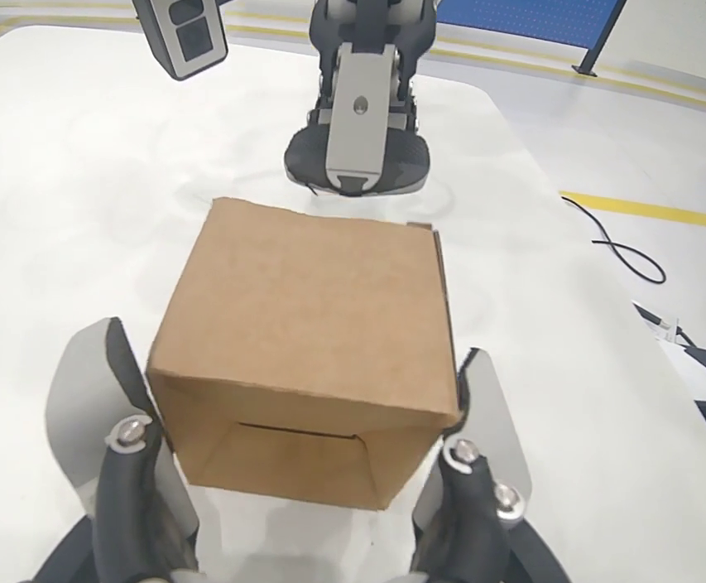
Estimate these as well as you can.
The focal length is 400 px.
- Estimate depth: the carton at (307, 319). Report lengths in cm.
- 10.5 centimetres.
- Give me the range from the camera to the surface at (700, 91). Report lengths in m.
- 3.146 metres.
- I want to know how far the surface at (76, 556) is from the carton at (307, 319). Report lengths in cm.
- 7.5 centimetres.
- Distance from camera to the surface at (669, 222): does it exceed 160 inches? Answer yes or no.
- No.
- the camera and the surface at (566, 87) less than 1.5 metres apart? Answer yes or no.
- No.
